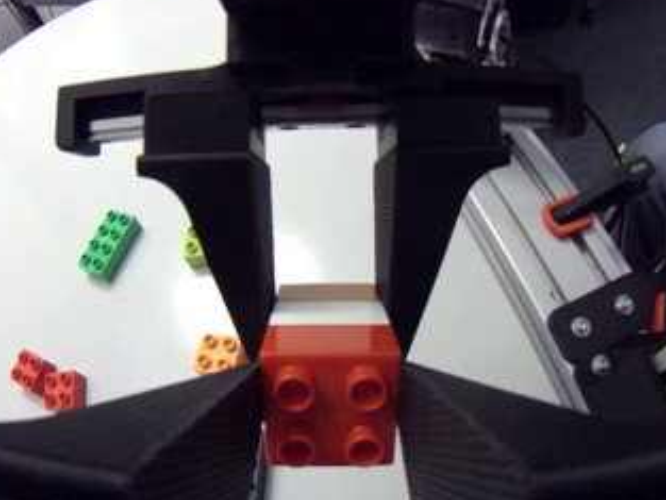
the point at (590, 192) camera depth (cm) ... 31.6
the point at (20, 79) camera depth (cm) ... 61.8
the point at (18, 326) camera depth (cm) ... 39.0
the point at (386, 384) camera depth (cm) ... 10.2
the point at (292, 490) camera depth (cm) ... 30.0
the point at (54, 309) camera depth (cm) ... 39.5
